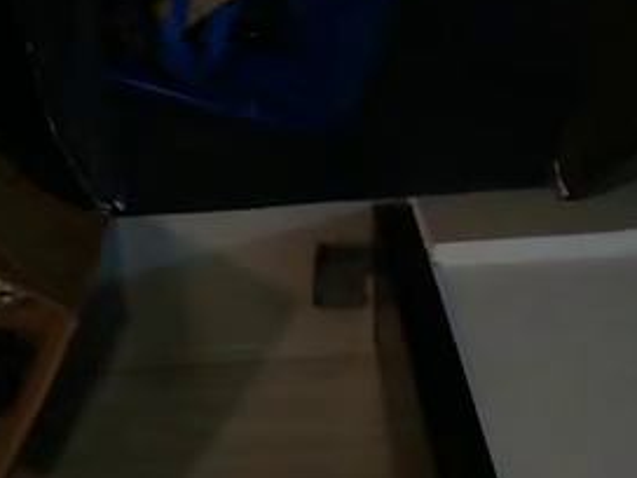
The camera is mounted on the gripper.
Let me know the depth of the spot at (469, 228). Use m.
0.722 meters
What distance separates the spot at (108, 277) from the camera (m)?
0.783 meters
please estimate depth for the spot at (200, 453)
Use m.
0.857 meters
